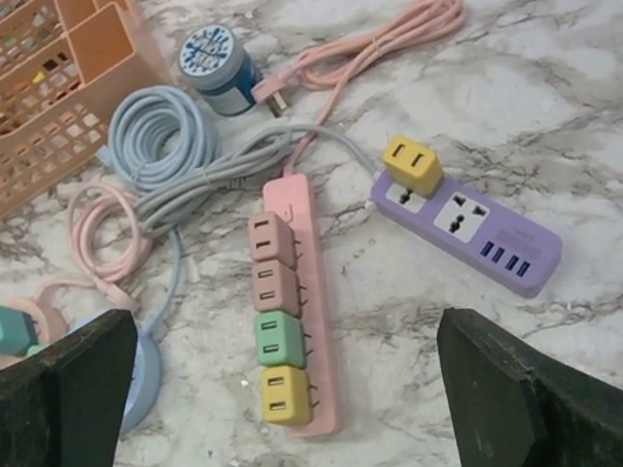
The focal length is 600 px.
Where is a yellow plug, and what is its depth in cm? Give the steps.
Pixel: (411, 160)
Endpoints: (384, 151), (441, 180)
Size in the image = √((441 − 384)² + (180 − 151)²) = 64 px
True size ≈ 5.0 cm
Distance = focal length × true size ÷ size in the image = 600 × 5.0 ÷ 64 = 46.9 cm
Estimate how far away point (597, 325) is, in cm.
45.1
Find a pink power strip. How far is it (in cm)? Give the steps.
Pixel: (288, 199)
Endpoints: (288, 177), (315, 436)
Size in the image = √((315 − 288)² + (436 − 177)²) = 260 px
True size ≈ 22.7 cm
Distance = focal length × true size ÷ size in the image = 600 × 22.7 ÷ 260 = 52.4 cm
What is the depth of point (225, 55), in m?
0.564
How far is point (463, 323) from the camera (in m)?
0.132
